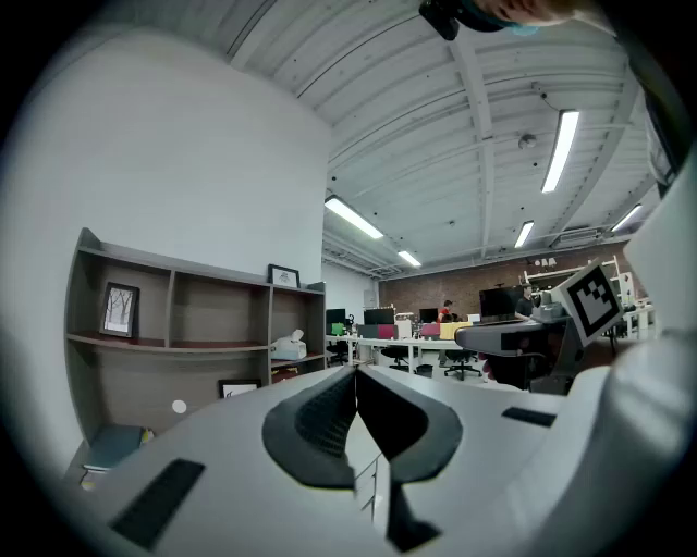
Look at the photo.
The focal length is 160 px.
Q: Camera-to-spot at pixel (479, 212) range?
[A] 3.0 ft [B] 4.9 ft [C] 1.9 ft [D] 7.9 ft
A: [D] 7.9 ft
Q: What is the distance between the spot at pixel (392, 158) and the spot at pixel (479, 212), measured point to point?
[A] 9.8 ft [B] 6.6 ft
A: [B] 6.6 ft
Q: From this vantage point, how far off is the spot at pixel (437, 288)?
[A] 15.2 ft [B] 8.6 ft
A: [A] 15.2 ft
